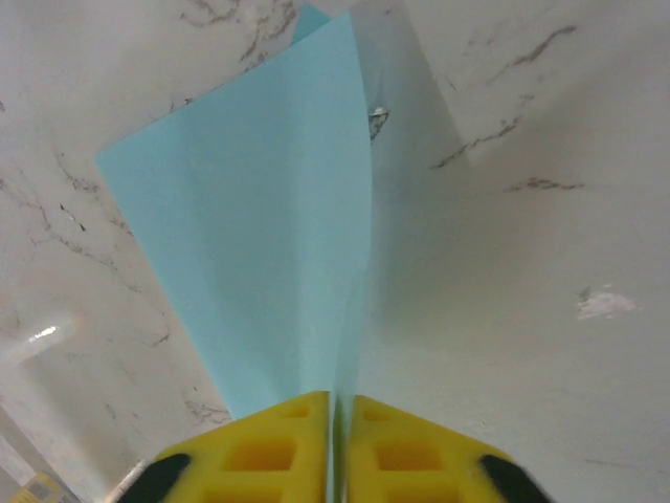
> After a 1.4 centimetres push forward along its pointing axis, is the end effector still shy of the teal paper located at (243,193)?
yes
> Determine the left-right offset of the teal paper located at (243,193) from the fingertips. No need to be exact. Write numbers in words.
left: two centimetres
